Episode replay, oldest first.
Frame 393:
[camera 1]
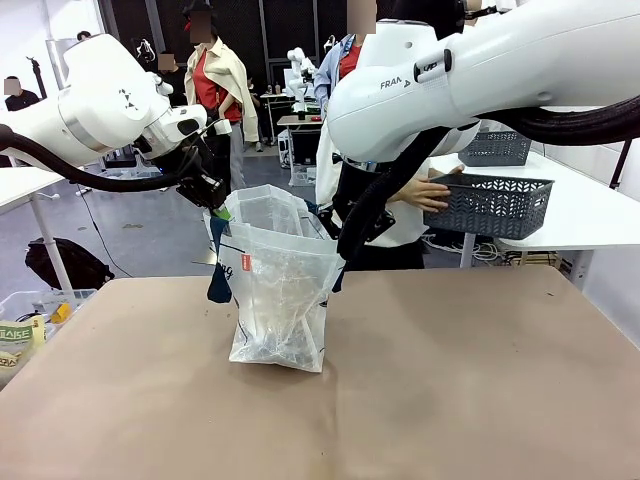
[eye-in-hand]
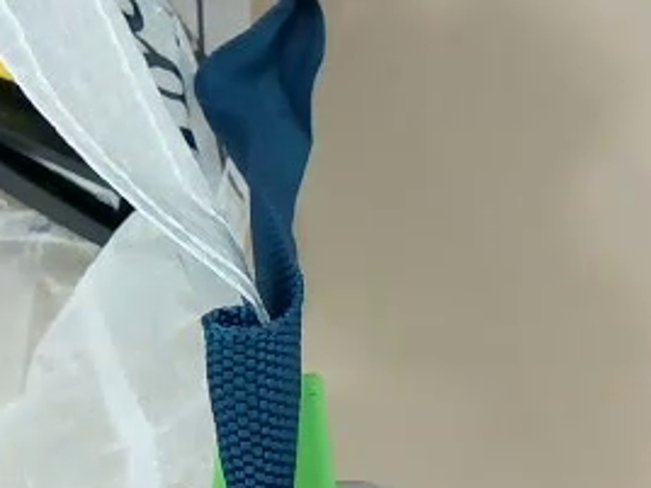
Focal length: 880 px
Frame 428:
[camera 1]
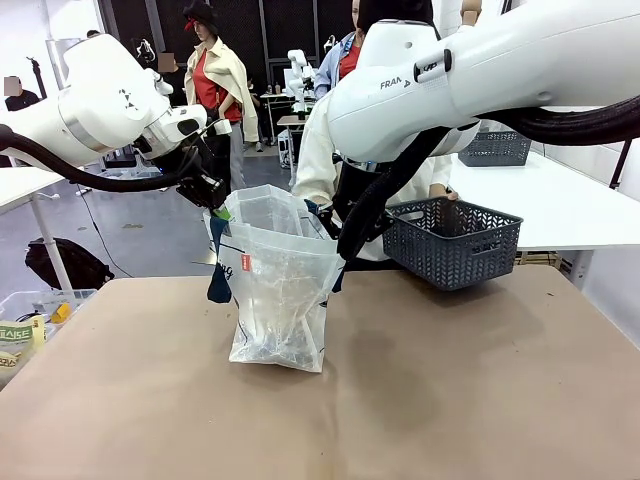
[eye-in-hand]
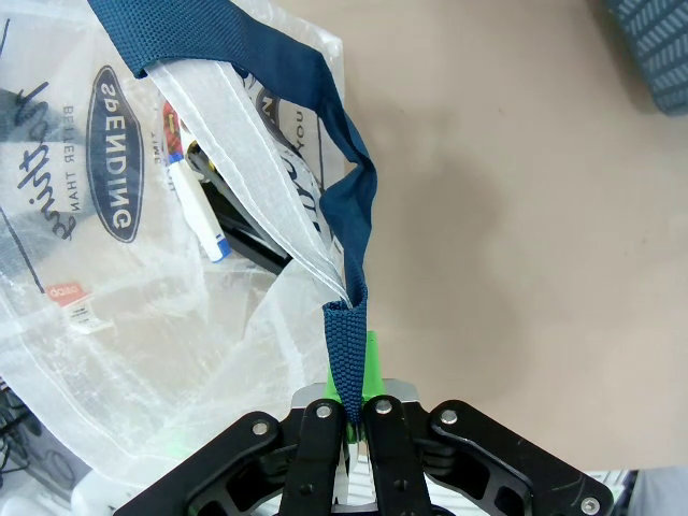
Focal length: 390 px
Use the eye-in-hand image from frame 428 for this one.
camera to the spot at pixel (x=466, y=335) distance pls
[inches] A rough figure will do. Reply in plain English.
Its depth is about 14 inches.
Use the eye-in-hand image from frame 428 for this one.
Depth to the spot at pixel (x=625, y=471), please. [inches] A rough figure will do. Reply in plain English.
Looks like 15 inches.
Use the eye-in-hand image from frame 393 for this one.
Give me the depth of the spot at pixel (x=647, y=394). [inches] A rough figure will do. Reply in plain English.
It's 15 inches away.
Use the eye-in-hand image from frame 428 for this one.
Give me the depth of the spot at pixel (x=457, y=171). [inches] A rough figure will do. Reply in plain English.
Its depth is about 13 inches.
